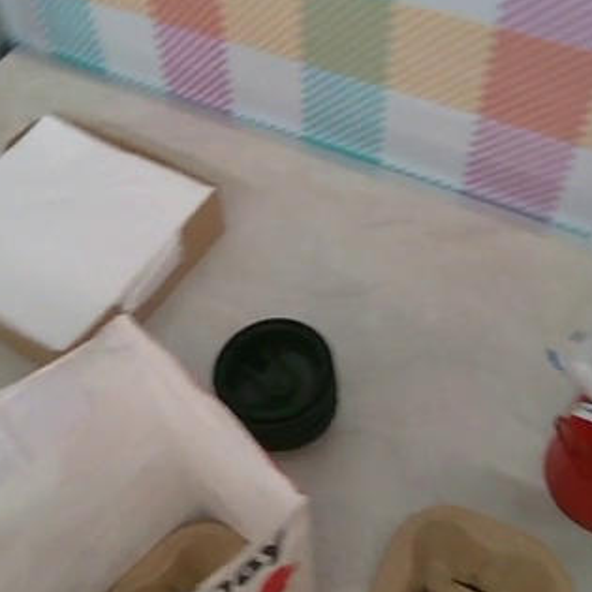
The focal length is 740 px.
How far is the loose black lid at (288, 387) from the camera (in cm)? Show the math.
Actual size ≈ 9.8 cm
Opposite edges: (238, 332), (327, 429)
Apparent size = sqrt((327 - 238)^2 + (429 - 332)^2) = 132 px
Distance from the camera = focal length * actual size / apparent size = 740 * 9.8 / 132 = 54.9 cm
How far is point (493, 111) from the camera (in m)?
0.64
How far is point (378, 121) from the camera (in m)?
0.71
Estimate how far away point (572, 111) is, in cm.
59.7
